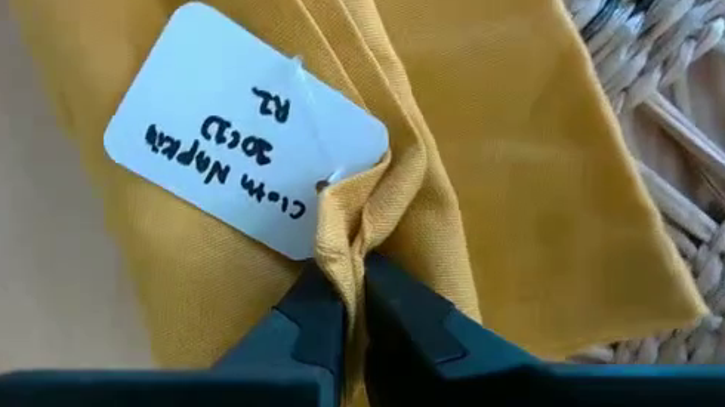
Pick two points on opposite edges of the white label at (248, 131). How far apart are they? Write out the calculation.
Actual size ≈ 3.7 cm
Edge pixels: (201, 209), (293, 59)
Apparent size = √((293 − 201)² + (209 − 59)²) = 176 px
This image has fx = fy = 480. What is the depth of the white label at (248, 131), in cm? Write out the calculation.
Depth = focal length × actual size ÷ apparent size = 480 × 3.7 ÷ 176 = 10.1 cm
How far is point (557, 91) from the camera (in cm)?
10.8
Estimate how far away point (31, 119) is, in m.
0.121
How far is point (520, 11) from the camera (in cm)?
10.9
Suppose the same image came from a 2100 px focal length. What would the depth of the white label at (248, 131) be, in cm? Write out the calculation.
Depth = focal length × actual size ÷ apparent size = 2100 × 3.7 ÷ 176 = 44.1 cm
